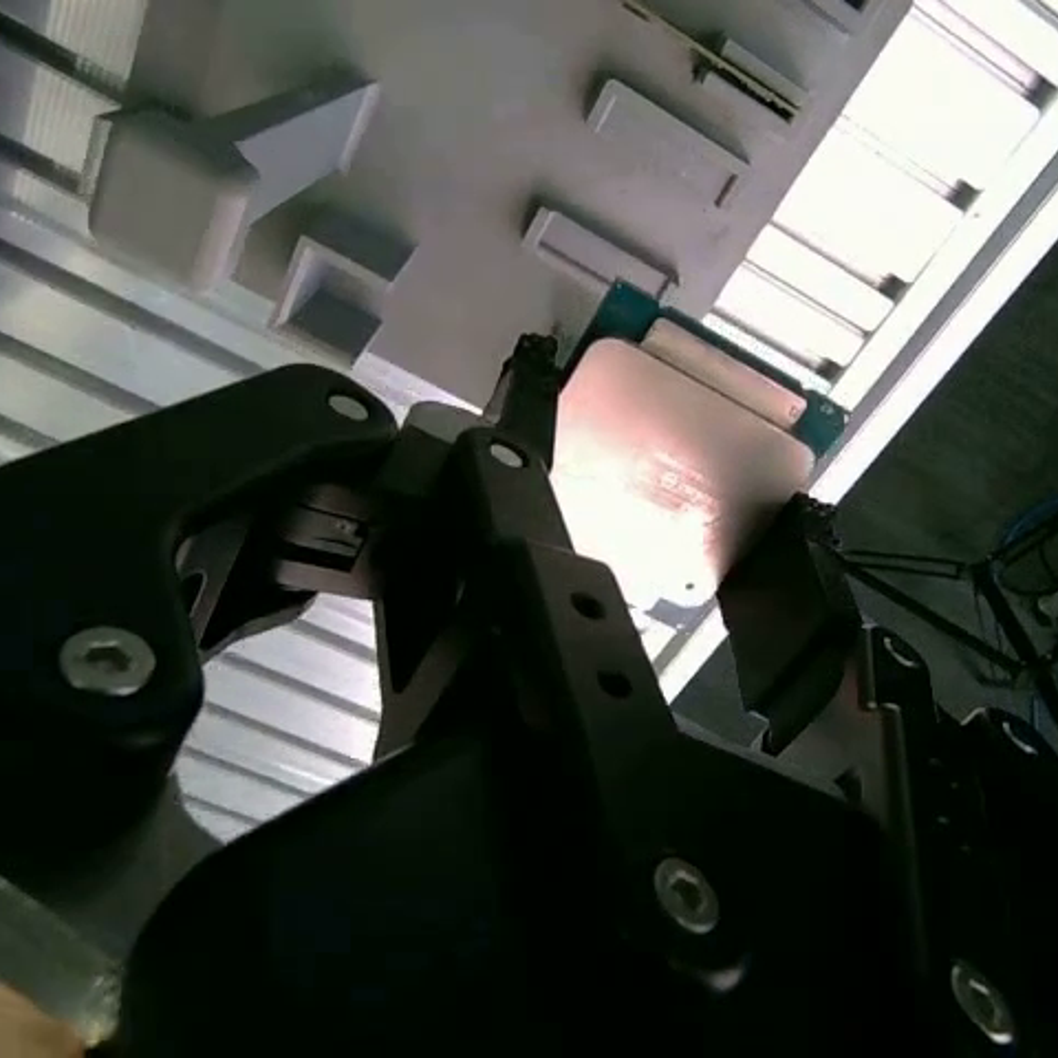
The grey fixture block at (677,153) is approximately 1.8 cm in width.
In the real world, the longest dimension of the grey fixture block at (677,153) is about 5.4 cm.
